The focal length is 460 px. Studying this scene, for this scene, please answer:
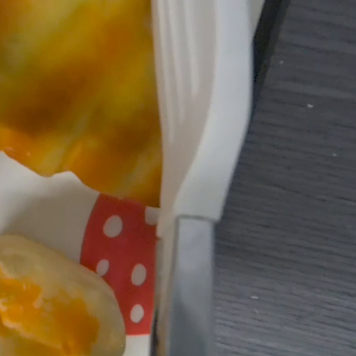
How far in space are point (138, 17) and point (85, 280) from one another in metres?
0.071

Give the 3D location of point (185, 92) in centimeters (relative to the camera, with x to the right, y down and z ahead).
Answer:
(0.0, -1.4, 8.7)

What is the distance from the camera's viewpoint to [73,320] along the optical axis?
0.406ft

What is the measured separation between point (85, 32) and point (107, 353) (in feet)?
0.271

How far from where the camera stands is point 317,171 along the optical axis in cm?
17.6

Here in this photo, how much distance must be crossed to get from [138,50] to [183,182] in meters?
0.061

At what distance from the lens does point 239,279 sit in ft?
0.574

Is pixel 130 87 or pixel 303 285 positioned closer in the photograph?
pixel 130 87

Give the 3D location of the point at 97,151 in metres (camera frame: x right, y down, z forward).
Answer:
(-0.024, -0.007, 0.130)

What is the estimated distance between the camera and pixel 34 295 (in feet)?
0.403

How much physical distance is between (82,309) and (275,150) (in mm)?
87

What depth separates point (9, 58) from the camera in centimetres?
11.2

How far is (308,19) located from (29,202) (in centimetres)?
11.0

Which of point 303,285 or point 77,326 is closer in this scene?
point 77,326

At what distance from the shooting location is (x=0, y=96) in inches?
4.57

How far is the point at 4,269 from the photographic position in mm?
122

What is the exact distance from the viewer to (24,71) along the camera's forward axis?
0.374 feet

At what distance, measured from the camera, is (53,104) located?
0.395ft

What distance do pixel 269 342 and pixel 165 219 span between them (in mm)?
115

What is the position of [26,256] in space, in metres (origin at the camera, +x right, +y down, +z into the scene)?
(-0.046, 0.022, 0.130)
